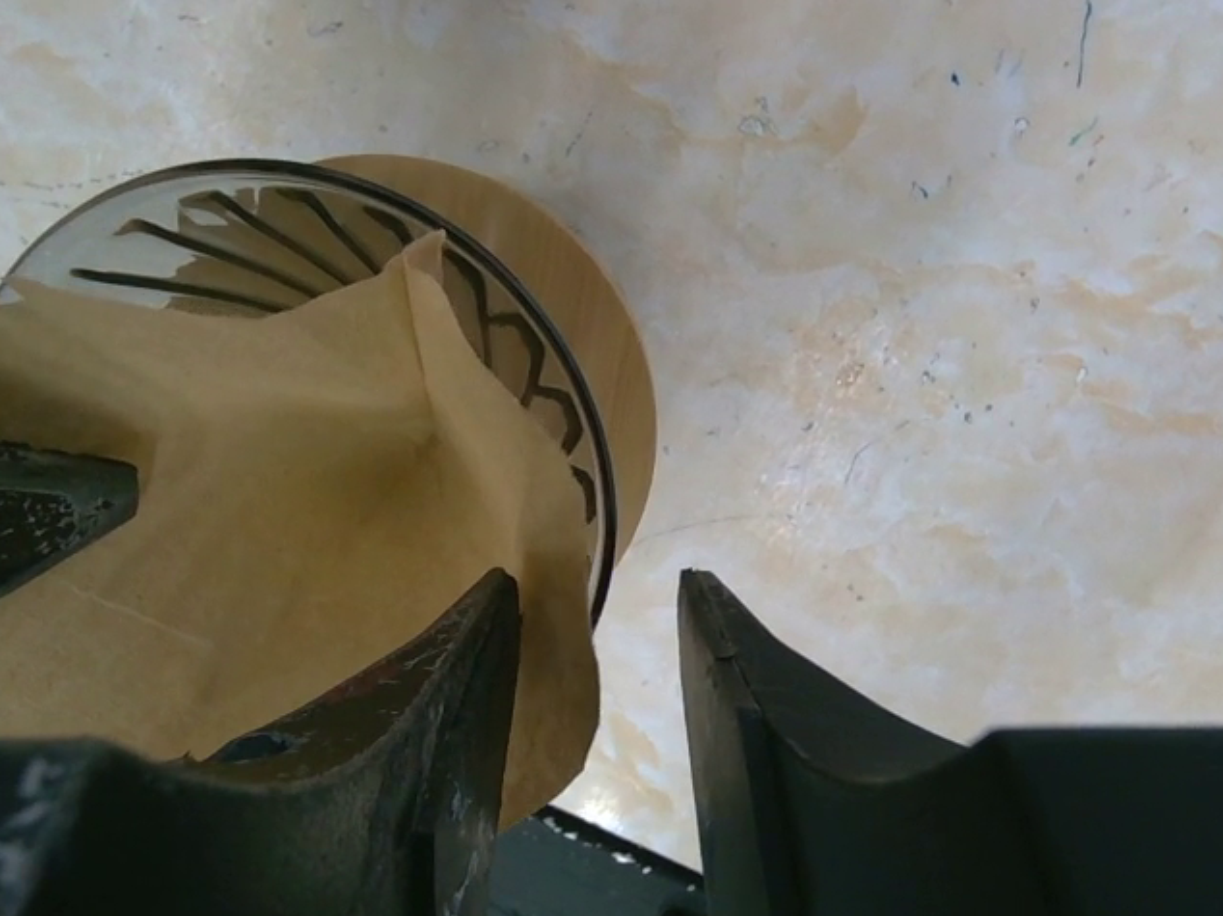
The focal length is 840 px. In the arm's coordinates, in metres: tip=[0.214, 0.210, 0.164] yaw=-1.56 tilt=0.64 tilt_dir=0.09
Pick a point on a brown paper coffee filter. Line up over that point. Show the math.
Brown paper coffee filter: pixel (353, 473)
Spot straight below the gripper: (601, 583)
Error right in the image: about -0.041 m
Error up in the image: about 0.020 m
Image right, in the arm's axes = (cos(yaw), sin(yaw)) = (cos(-1.56), sin(-1.56)) = (0.011, -1.000)
Image up, in the arm's axes = (-sin(yaw), cos(yaw)) = (1.000, 0.011)
Move = error right * image right + error up * image up = -0.041 * (0.011, -1.000) + 0.020 * (1.000, 0.011) = (0.020, 0.041) m
New position = tip + move = (0.214, 0.210) + (0.020, 0.041) = (0.234, 0.251) m
Length of the move = sqrt(0.020^2 + 0.041^2) = 0.046 m
Already lined up (within 0.02 m)? 0.046 >= 0.02, so no
